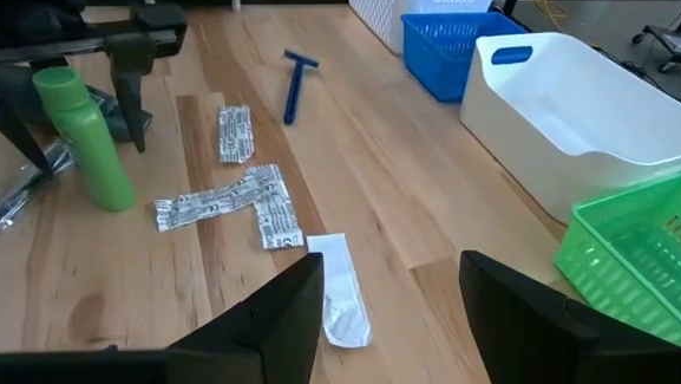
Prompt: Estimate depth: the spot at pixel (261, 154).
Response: Roughly 34.3 cm.

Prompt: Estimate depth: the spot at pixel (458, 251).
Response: Roughly 29.0 cm.

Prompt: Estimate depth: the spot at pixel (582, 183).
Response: Roughly 28.7 cm.

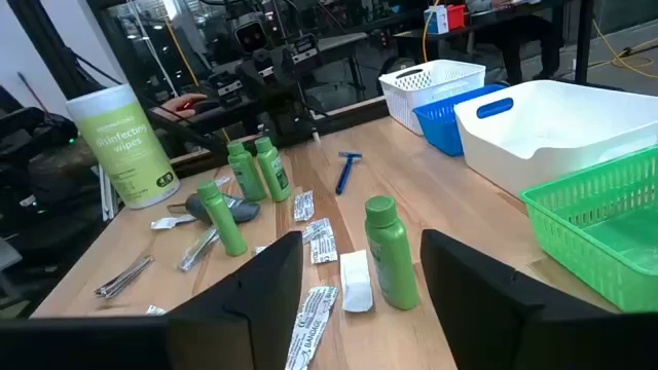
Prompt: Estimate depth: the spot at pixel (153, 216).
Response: Roughly 59.1 cm.

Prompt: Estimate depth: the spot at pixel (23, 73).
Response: Roughly 288.0 cm.

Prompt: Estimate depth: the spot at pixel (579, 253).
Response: Roughly 24.3 cm.

